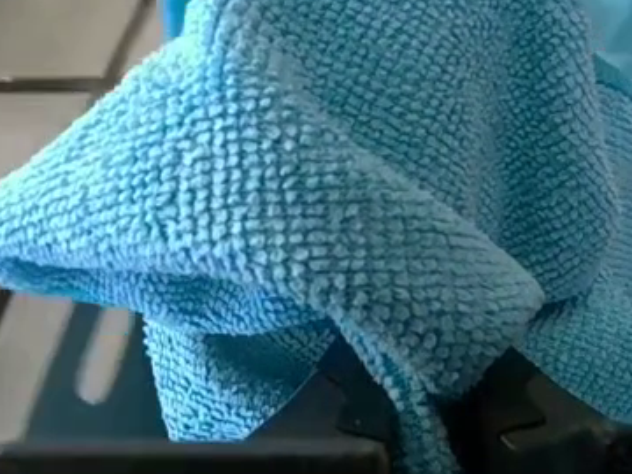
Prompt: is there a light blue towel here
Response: yes

